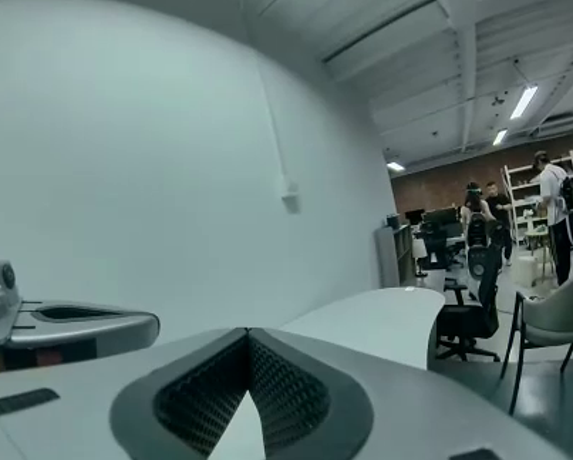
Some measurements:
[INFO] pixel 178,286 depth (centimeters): 57.2
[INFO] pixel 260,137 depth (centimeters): 90.8
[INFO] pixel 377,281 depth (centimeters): 171.6
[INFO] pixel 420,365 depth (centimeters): 48.2
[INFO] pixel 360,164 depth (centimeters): 176.1
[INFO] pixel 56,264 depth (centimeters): 33.4
